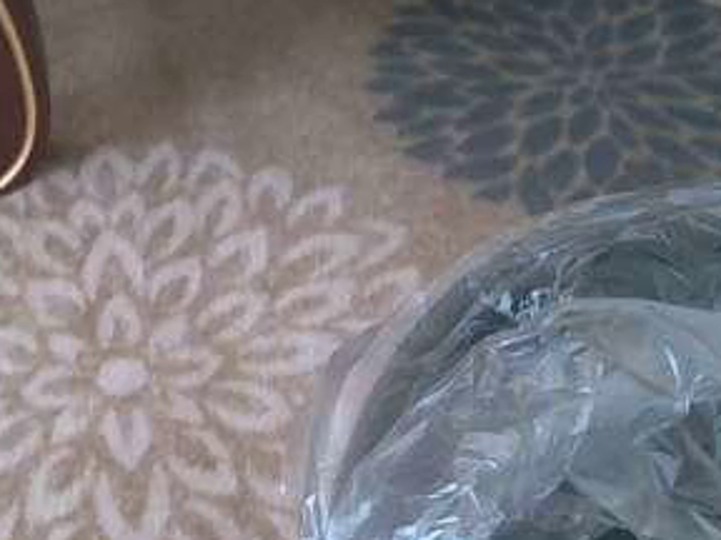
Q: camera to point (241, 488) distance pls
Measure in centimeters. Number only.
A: 57.1
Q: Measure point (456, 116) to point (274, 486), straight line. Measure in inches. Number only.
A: 14.9
